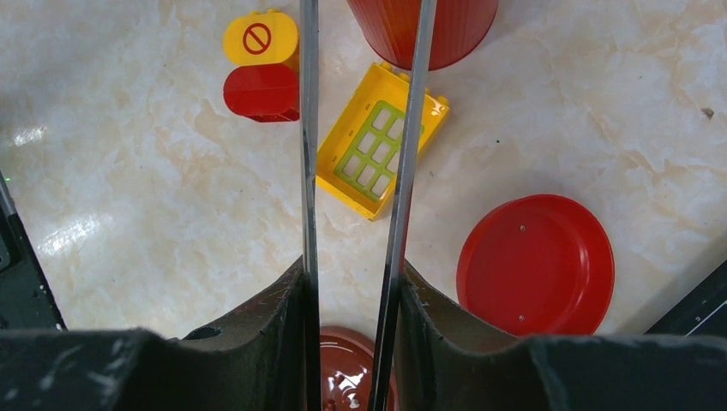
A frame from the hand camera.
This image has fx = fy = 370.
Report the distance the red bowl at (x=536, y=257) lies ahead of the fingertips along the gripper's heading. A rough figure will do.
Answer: 64 millimeters
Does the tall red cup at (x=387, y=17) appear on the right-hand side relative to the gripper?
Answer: yes
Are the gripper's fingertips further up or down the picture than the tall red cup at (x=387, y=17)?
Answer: down
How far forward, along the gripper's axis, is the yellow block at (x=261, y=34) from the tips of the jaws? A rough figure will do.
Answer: 201 millimeters
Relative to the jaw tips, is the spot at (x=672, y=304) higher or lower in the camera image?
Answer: lower
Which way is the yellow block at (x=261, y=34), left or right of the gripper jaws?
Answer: left
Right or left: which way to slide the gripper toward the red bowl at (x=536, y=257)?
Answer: right
